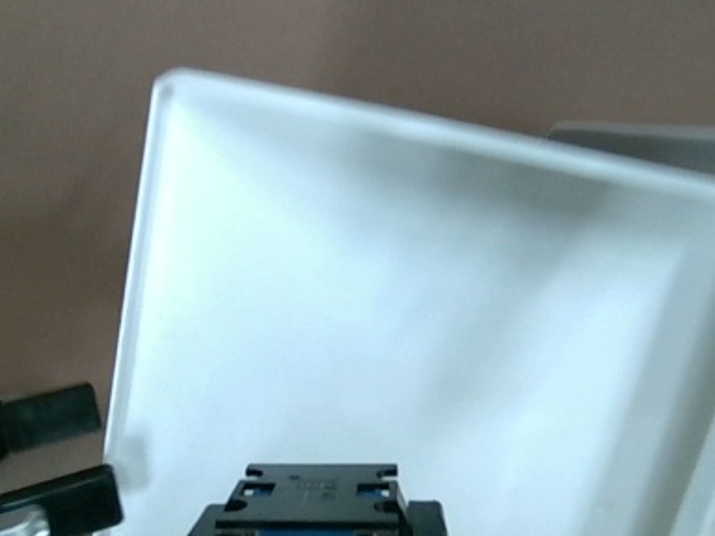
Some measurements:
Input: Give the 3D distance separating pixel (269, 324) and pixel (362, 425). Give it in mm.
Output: The distance separating pixel (269, 324) and pixel (362, 425) is roughly 51 millimeters.
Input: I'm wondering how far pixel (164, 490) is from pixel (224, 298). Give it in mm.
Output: Between pixel (224, 298) and pixel (164, 490), the distance is 75 millimeters.
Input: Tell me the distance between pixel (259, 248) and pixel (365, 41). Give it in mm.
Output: Between pixel (259, 248) and pixel (365, 41), the distance is 179 millimeters.
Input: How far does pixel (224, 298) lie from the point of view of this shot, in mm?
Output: Measured from the camera, pixel (224, 298) is 245 millimeters away.
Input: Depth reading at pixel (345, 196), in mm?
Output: Looking through the camera, pixel (345, 196) is about 230 millimeters away.
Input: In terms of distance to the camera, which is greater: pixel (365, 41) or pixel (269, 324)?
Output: Seen from the camera, of pixel (365, 41) and pixel (269, 324) the further one is pixel (365, 41).
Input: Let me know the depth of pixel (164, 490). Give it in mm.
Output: The camera's distance to pixel (164, 490) comes out to 259 millimeters.
